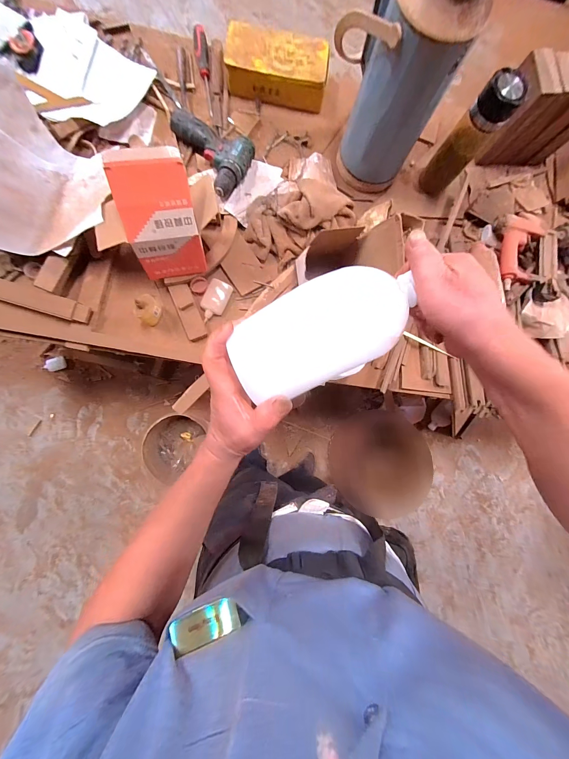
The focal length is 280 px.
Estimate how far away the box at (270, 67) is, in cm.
66.3
